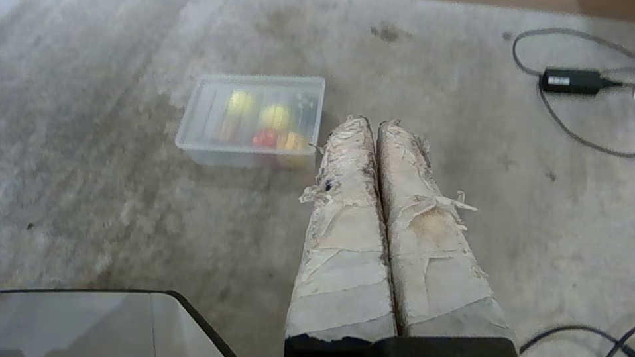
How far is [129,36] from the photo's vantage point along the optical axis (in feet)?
3.587

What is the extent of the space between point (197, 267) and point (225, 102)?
13.03 inches

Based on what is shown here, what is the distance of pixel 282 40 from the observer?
1.034 m

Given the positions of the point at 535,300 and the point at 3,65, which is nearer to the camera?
the point at 535,300

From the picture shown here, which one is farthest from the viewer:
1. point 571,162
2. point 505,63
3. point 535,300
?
point 505,63

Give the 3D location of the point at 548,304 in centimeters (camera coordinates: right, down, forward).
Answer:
(37.3, 20.3, 67.6)

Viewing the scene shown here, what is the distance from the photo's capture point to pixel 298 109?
2.782 ft

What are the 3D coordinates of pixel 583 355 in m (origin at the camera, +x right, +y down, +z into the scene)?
(0.405, 0.270, 0.636)

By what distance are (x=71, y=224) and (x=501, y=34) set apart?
1.011 m

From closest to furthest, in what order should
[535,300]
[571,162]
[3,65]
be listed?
1. [535,300]
2. [571,162]
3. [3,65]

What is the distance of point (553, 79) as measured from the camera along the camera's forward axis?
2.808ft

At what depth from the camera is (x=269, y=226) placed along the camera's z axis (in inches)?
31.15

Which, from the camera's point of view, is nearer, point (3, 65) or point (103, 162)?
point (103, 162)

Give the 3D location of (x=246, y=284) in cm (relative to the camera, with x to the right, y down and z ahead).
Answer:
(-12.0, 18.1, 74.2)

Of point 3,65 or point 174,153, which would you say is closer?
point 174,153

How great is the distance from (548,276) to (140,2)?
1.176 meters

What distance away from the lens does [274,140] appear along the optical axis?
820mm

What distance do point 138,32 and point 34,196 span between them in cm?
48.3

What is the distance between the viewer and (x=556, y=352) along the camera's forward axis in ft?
2.102

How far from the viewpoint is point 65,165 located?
35.54 inches

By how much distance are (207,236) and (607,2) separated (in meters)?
1.104

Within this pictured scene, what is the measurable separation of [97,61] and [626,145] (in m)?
1.199

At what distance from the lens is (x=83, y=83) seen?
1.023 metres
